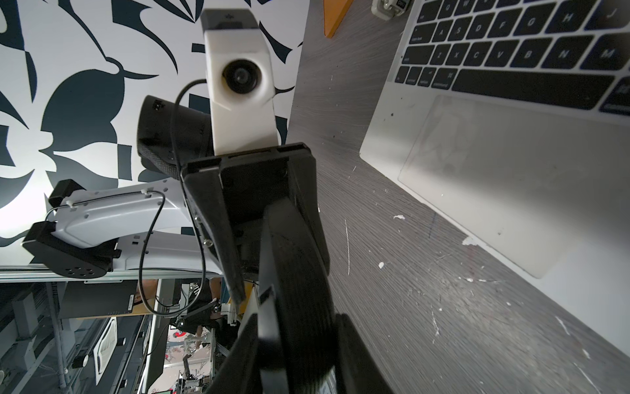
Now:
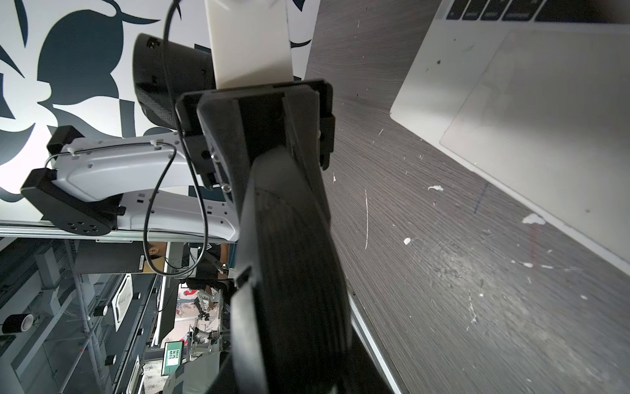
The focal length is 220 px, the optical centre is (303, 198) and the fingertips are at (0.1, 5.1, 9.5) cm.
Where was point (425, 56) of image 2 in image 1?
[382, 109]
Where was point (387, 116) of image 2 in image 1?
[358, 155]
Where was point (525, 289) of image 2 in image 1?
[470, 301]
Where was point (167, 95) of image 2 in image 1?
[169, 151]
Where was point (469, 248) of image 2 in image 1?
[428, 268]
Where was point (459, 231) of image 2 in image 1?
[419, 254]
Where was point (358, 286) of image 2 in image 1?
[344, 311]
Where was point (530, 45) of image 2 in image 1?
[451, 108]
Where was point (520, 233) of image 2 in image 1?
[461, 254]
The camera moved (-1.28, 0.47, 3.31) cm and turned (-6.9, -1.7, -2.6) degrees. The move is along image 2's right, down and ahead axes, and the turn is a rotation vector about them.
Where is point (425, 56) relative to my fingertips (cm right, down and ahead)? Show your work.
In image 1: (382, 109)
Lens distortion: small
With the camera's turn undone = (382, 109) rotated by (6.9, 1.7, 2.6) degrees = (399, 79)
Parallax in x = 399 - 425 = -26 px
Pixels from centre = 399 - 303 = 96 px
Depth = (focal length × move right - pixels from centre × move ahead) / parallax = (220 × (-1.28) - 96 × 3.31) / (-26) = (-281.6 - 317.76) / (-26) = -599.36 / (-26) = 23.1 cm
Right of the camera ≈ 12.9 cm
Down from the camera ≈ -13.9 cm
Offset = (right, down, depth) - fingertips = (12.9, -13.9, 23.1) - (0.1, 5.1, 9.5) = (12.8, -19.0, 13.6) cm
Is that point where the fingertips would close? no
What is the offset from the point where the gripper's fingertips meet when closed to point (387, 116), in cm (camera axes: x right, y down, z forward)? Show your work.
In image 1: (358, 155)
Lens distortion: small
With the camera's turn undone = (358, 155) rotated by (6.9, 1.7, 2.6) degrees = (369, 129)
Parallax in x = 369 - 387 = -18 px
Pixels from centre = 369 - 303 = 66 px
Depth = (focal length × move right - pixels from centre × move ahead) / parallax = (220 × (-1.28) - 66 × 3.31) / (-18) = (-281.6 - 218.46) / (-18) = -500.06 / (-18) = 27.8 cm
Right of the camera ≈ 10.7 cm
Down from the camera ≈ -9.7 cm
Offset = (right, down, depth) - fingertips = (10.7, -9.7, 27.8) - (0.1, 5.1, 9.5) = (10.6, -14.8, 18.3) cm
Is that point where the fingertips would close? no
